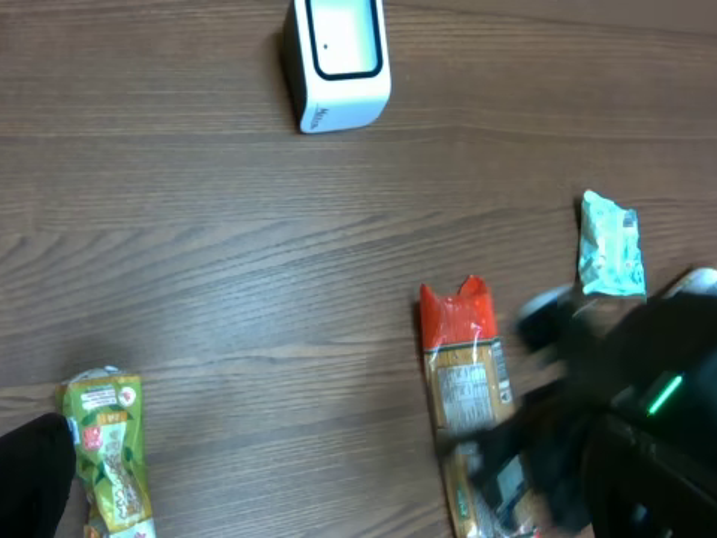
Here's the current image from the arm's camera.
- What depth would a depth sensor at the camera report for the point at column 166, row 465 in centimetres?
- 39.0 cm.
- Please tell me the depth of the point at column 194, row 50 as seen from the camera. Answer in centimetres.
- 47.3 cm.
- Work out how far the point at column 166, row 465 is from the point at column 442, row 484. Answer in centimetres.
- 26.1 cm.
